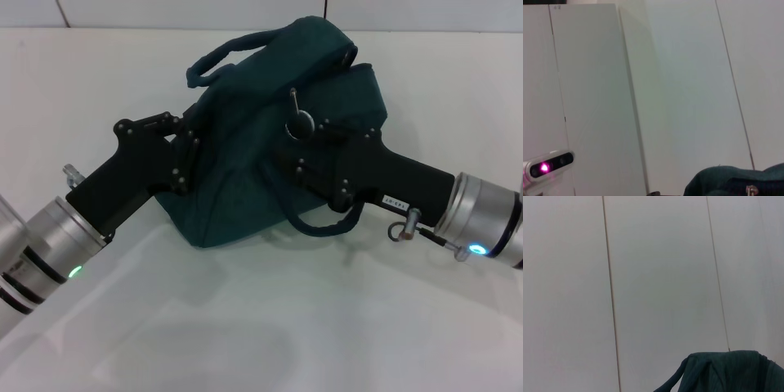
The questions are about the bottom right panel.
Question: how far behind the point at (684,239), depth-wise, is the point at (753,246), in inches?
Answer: 10.2 in.

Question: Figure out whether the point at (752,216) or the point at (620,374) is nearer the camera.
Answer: The point at (620,374).

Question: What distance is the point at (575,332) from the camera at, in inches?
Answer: 17.3 in.

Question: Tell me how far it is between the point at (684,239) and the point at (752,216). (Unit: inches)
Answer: 17.7 in.

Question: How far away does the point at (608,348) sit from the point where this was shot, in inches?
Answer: 18.7 in.

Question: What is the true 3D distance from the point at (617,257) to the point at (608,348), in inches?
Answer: 7.4 in.

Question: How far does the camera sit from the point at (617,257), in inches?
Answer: 20.5 in.

